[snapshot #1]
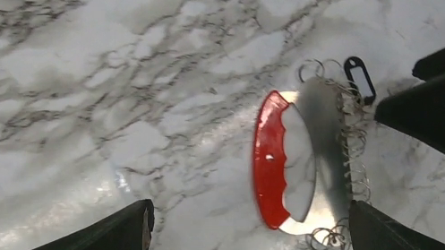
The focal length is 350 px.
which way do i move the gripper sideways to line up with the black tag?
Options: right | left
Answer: right
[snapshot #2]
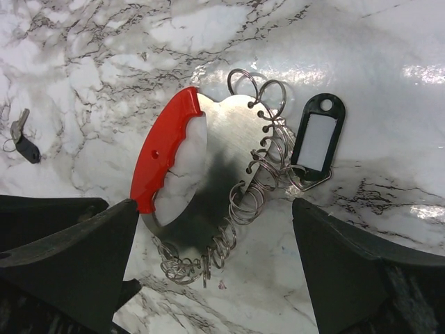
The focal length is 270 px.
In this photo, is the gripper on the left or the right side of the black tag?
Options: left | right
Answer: right
